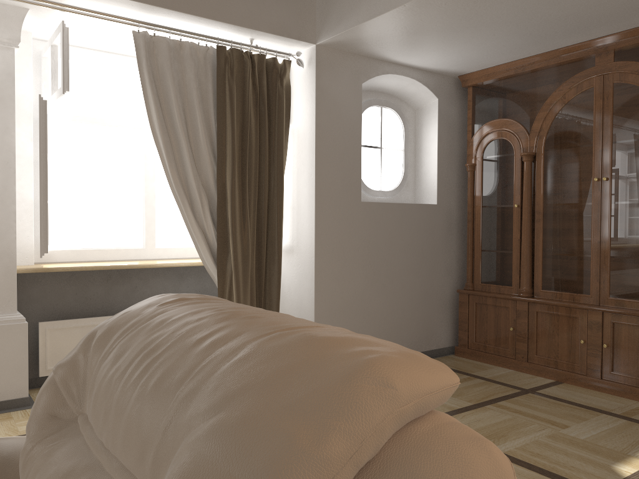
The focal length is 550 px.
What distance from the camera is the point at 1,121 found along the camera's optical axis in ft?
10.4

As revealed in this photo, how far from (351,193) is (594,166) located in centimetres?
163

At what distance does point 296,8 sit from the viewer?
3.66 metres

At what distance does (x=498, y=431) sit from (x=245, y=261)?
1775mm

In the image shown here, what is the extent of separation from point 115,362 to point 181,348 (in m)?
0.21

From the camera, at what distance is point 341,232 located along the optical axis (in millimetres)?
3935

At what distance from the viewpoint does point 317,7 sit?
3.75m

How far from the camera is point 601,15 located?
3215mm

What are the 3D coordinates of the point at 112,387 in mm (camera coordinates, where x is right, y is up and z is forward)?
(-390, -278, 1041)

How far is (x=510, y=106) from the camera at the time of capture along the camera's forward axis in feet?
13.8

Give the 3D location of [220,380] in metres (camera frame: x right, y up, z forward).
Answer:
(-0.14, -0.21, 0.81)

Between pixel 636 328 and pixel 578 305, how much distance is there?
37 cm

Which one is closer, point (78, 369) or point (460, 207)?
point (78, 369)

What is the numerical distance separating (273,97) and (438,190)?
63.1 inches

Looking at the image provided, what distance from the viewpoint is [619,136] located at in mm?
3537

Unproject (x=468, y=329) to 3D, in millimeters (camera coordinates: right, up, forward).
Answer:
(1205, -725, 4480)

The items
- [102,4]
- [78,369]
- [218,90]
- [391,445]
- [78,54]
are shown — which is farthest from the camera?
[78,54]

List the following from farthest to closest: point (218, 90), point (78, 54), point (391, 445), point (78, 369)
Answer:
1. point (78, 54)
2. point (218, 90)
3. point (78, 369)
4. point (391, 445)

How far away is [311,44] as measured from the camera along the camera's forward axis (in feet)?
12.4

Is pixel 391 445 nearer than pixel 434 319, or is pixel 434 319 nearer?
pixel 391 445

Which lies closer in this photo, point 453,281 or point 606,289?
point 606,289

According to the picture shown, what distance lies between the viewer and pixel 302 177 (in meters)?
3.91

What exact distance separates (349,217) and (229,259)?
946mm
